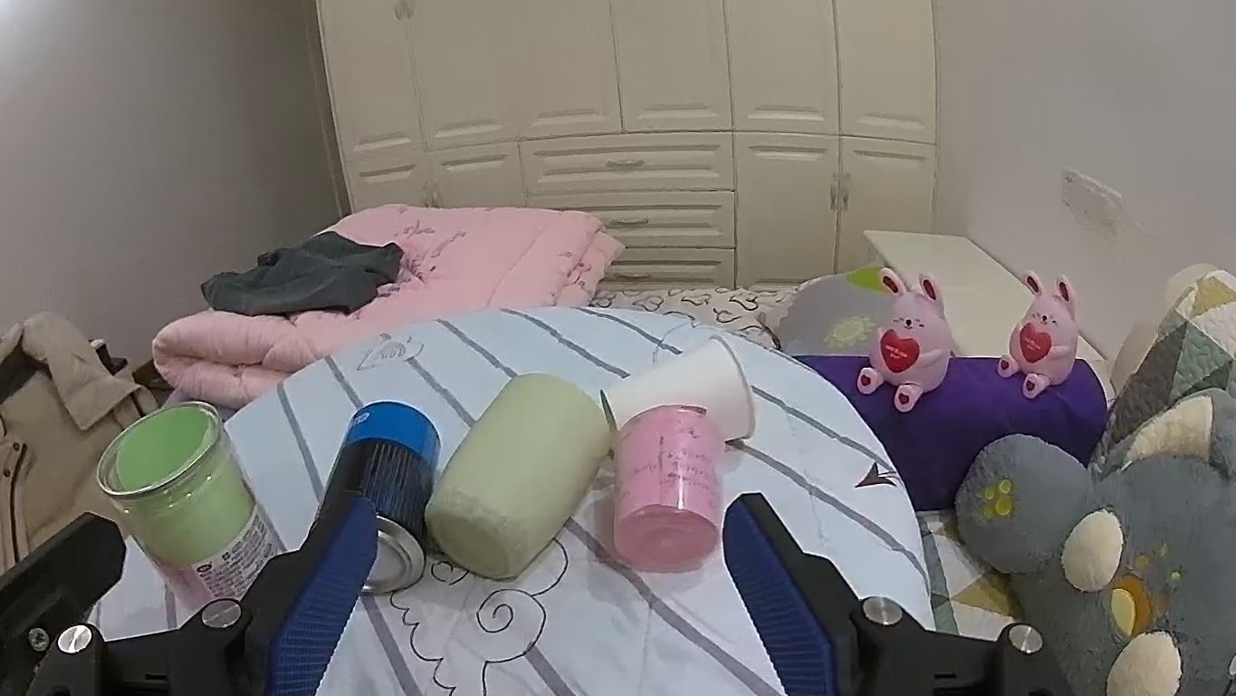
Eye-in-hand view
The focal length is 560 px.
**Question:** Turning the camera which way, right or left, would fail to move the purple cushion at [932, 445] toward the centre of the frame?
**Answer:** left

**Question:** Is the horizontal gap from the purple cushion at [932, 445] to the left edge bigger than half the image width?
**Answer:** yes

